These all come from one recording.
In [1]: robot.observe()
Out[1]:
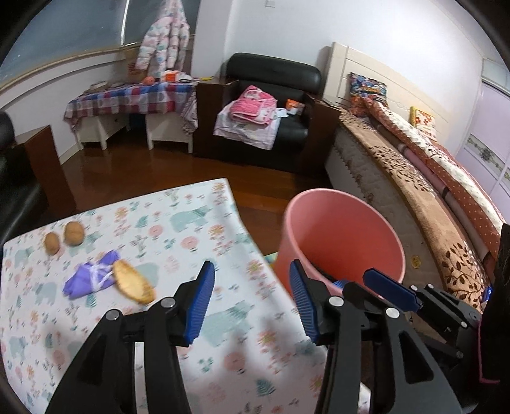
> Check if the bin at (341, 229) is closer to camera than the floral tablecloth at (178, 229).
nope
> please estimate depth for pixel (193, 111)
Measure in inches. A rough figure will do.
43 in
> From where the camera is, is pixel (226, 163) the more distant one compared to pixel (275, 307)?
yep
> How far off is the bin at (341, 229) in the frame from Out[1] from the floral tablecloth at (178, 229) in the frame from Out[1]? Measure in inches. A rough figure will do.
13 in
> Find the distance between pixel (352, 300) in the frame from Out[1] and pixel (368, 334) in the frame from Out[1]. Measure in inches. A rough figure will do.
3 in
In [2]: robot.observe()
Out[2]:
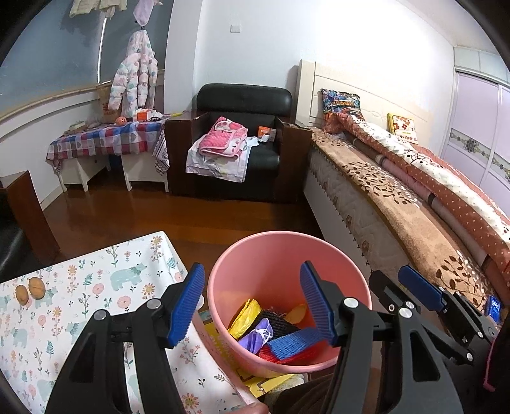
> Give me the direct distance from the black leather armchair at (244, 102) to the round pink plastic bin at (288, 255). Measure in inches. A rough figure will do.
58 in
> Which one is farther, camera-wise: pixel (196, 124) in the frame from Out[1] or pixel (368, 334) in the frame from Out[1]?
pixel (196, 124) in the frame from Out[1]
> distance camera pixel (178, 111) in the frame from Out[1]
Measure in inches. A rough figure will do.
45 in
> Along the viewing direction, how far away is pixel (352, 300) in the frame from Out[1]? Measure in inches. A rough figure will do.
5 in
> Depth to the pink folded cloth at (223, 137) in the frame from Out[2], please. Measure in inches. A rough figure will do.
46 in
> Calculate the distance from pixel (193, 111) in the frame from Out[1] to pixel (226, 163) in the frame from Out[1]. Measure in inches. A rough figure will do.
17 in
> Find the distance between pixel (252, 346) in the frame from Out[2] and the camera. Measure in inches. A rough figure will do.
11 in
